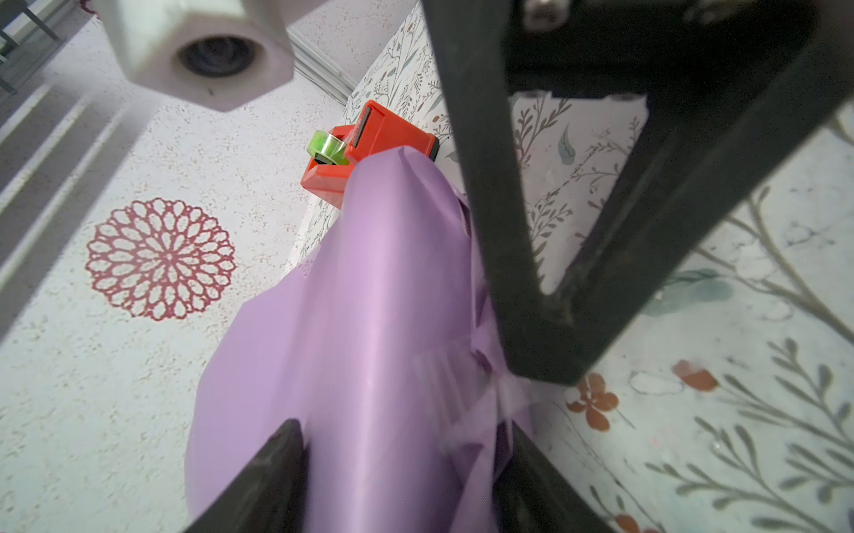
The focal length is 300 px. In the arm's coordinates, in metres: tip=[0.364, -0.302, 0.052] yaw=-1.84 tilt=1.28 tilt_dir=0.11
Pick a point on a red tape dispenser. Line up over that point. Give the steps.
Red tape dispenser: pixel (369, 138)
Going straight down, the gripper lands at: (498, 444)
Gap right in the image ≈ -0.032 m
Gap up in the image ≈ 0.183 m
Image right, in the arm's axes = (cos(yaw), sin(yaw)) = (cos(-1.84), sin(-1.84)) = (-0.266, -0.964)
Image up, in the arm's axes = (-sin(yaw), cos(yaw)) = (0.964, -0.266)
Move = gap right × image right + gap up × image up = -0.032 × (-0.266, -0.964) + 0.183 × (0.964, -0.266) = (0.185, -0.018) m
New position = tip + move = (0.364, -0.302) + (0.185, -0.018) = (0.549, -0.320) m
Distance to move = √(0.185² + (-0.018)²) = 0.186 m
Lined up already (within 0.02 m)? 0.186 ≥ 0.02, so no
